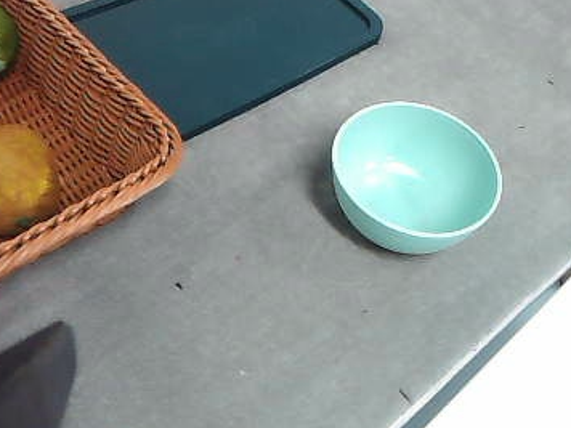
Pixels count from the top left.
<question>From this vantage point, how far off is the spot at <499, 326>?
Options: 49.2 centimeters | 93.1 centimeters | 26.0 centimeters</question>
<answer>49.2 centimeters</answer>
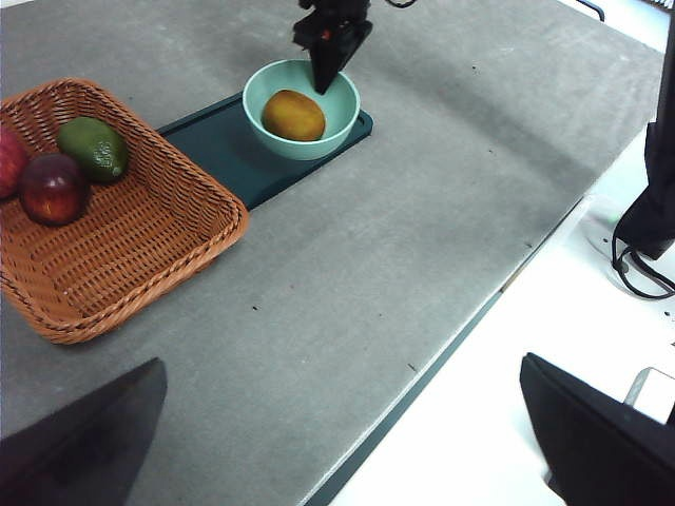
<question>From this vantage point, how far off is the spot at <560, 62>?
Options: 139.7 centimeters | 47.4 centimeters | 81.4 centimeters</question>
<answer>81.4 centimeters</answer>
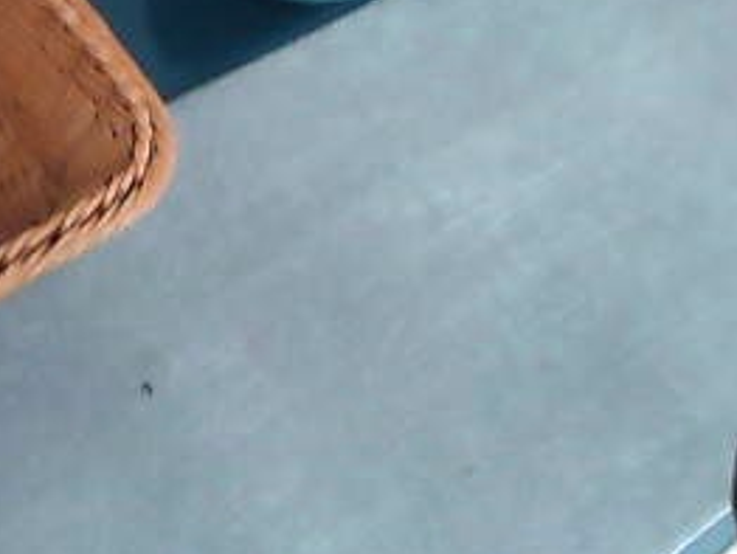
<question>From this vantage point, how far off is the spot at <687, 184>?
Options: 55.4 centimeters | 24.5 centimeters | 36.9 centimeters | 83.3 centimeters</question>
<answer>55.4 centimeters</answer>
